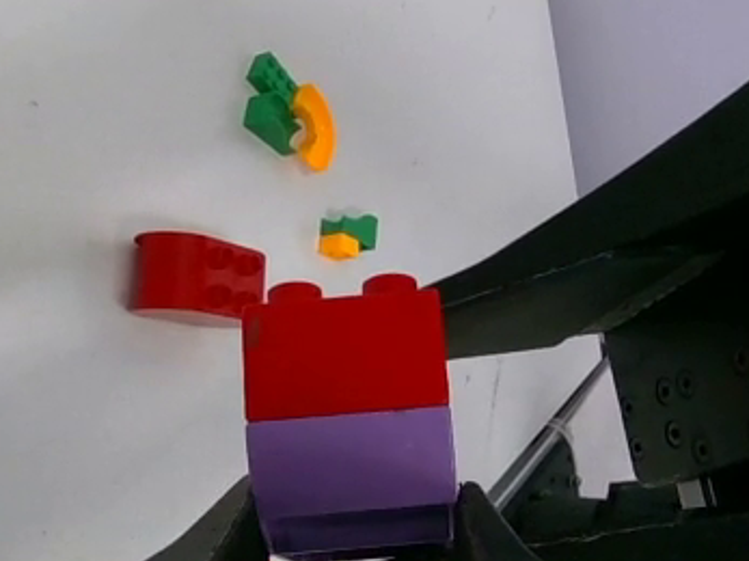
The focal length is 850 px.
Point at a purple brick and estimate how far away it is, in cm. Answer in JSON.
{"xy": [346, 484], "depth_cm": 13.1}
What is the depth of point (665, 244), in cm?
15.1
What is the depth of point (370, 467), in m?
0.131
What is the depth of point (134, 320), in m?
0.359
